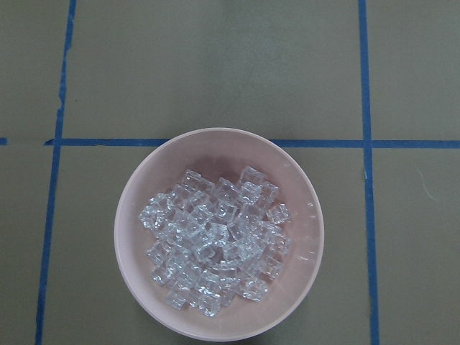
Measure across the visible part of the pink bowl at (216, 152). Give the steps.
Actual span: about 20.2 cm
Edges: (114, 234), (323, 234)
Span in pixels = 323 - 114 = 209 px
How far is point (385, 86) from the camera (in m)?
0.426
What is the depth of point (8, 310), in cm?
41.8
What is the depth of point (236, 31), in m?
0.451
